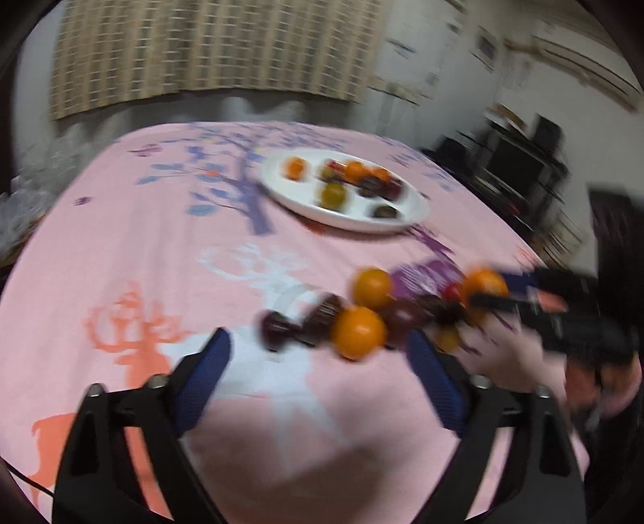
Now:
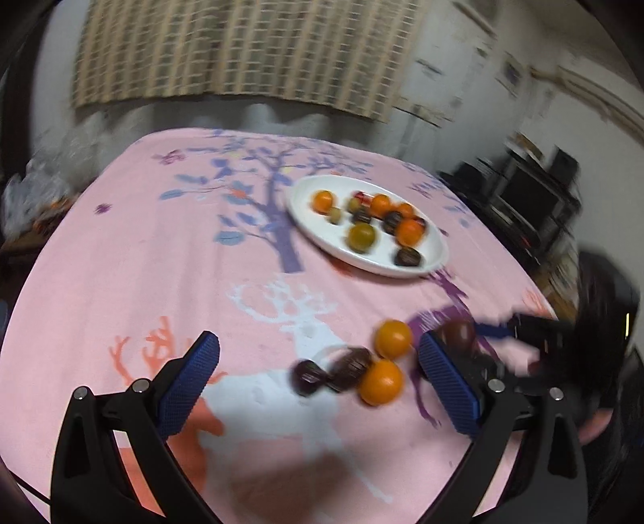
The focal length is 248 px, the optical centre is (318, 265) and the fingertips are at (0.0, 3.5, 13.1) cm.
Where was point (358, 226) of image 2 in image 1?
[330, 187]
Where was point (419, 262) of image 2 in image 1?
[396, 216]
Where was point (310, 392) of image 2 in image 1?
[278, 345]
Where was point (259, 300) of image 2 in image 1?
[228, 261]
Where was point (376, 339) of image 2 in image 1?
[351, 288]
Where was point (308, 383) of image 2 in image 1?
[273, 333]
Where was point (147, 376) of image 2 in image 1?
[114, 336]
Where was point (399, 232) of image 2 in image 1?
[375, 194]
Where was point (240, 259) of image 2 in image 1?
[210, 227]
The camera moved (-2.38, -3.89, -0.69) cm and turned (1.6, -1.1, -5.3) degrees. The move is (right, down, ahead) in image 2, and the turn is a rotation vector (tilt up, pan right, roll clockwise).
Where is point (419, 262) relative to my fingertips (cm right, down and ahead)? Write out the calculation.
Match in image 1: (396, 216)
Lens distortion: small
Corrected for the turn = (396, 216) rotated by (-1.6, 1.1, 5.3) degrees = (405, 230)
Disparity in y = 230 - 262 = -32 px
Pixels from centre = 230 - 265 = -35 px
Depth = (focal length × move down - pixels from centre × move ahead) / disparity = (248 × (-3.89) - (-35) × (-0.69)) / (-32) = (-964.72 - 24.15) / (-32) = -988.87 / (-32) = 30.9 cm
Right of the camera ≈ 13.4 cm
Down from the camera ≈ -0.4 cm
From the fingertips = (right, down, depth) - fingertips = (13.4, -0.4, 30.9) - (0.0, 3.5, 13.1) = (13.4, -3.9, 17.8) cm
Is that point where the fingertips would close? no
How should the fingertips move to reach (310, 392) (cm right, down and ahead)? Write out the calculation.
Match in image 1: (278, 345)
Lens distortion: too large to triangulate
Depth by eye ≈ 16.9 cm
Right of the camera ≈ -0.6 cm
Down from the camera ≈ 9.6 cm
From the fingertips = (right, down, depth) - fingertips = (-0.6, 9.6, 16.9) - (0.0, 3.5, 13.1) = (-0.6, 6.1, 3.8) cm
Is that point where the fingertips would close? no
